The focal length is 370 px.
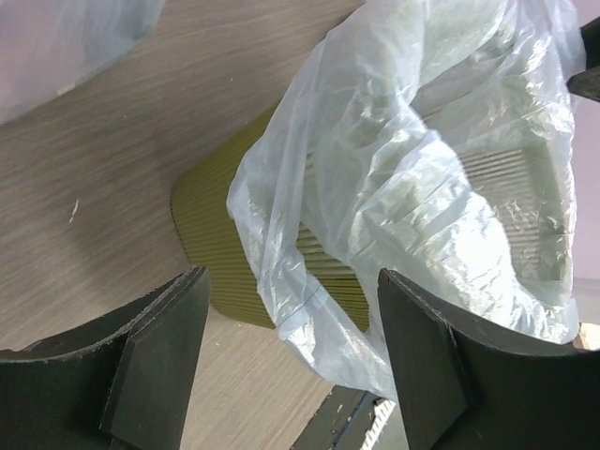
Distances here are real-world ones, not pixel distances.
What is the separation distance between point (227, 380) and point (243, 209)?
0.990ft

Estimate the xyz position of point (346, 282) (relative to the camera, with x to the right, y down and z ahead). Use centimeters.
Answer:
(2.7, 3.3, 21.6)

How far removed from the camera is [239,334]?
43.7 cm

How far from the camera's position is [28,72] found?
193 millimetres

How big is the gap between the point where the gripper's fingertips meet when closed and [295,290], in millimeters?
40

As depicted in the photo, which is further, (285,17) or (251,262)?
(285,17)

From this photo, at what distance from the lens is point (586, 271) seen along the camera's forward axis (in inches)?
31.23

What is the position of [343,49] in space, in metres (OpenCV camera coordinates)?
(0.021, -0.088, 0.181)

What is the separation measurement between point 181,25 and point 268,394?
0.460 m

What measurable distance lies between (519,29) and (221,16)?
0.359 metres

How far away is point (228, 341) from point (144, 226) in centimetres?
16.1

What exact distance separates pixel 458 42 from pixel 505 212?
16.1 cm

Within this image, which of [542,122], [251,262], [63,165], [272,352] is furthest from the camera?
[272,352]

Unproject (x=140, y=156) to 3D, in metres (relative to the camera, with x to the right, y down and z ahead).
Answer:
(-0.170, -0.075, 0.386)

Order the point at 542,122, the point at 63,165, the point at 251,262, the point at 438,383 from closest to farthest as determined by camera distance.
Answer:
the point at 438,383
the point at 251,262
the point at 542,122
the point at 63,165

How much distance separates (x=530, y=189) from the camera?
0.322 m

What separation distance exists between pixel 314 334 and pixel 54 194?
0.929ft

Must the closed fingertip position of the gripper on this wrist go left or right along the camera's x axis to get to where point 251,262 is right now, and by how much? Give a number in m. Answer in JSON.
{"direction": "left", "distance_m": 0.021}

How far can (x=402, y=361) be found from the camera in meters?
0.113

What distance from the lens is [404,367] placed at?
0.112m

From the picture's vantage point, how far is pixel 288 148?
187mm

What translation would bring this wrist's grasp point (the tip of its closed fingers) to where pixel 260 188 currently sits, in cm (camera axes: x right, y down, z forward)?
(-1.8, -3.8, 4.0)

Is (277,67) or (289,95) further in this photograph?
(277,67)

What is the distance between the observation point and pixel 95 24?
0.635 ft

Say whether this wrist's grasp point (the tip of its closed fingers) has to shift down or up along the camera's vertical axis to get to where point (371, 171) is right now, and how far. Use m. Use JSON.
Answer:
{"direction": "up", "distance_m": 0.043}

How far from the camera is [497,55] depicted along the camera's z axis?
11.27 inches

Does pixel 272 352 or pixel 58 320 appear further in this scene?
pixel 272 352
